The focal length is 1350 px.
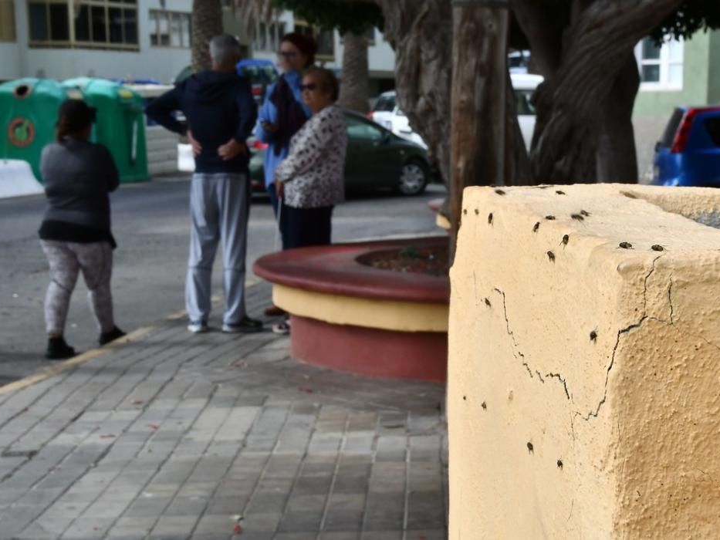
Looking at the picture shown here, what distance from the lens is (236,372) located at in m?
7.49

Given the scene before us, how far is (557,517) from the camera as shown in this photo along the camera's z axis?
2294mm

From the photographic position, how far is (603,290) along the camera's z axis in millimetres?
1985

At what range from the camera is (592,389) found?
6.61 feet

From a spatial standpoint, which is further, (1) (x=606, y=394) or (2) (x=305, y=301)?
(2) (x=305, y=301)

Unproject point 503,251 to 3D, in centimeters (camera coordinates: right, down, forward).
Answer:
(31, -4, 290)

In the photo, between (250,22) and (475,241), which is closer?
(475,241)

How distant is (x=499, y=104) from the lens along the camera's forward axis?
20.0 ft

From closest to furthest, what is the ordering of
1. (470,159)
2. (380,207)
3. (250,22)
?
(470,159) → (380,207) → (250,22)

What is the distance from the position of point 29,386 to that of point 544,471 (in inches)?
207

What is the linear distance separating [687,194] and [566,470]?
105cm

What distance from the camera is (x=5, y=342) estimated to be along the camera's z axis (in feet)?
29.8

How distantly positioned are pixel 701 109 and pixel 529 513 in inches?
563

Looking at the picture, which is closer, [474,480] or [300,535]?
[474,480]

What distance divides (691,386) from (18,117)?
22433mm

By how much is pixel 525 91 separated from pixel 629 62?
12656 millimetres

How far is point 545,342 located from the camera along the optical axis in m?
2.42

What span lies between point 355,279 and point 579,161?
2063 millimetres

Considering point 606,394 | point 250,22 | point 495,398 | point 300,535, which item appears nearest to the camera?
point 606,394

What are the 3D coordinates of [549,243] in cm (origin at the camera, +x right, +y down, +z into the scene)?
(34, -5, 240)

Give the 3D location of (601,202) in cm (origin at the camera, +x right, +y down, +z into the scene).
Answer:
(50, -14, 282)

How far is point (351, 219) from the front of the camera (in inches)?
699

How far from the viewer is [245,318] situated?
8943 millimetres
